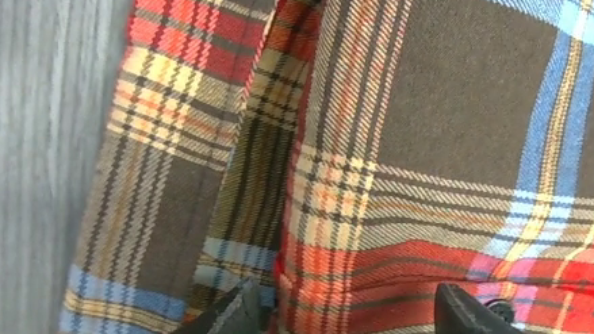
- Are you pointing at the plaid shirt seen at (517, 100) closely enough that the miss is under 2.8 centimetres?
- no
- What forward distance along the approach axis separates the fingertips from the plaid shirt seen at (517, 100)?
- Something like 3.3 centimetres.
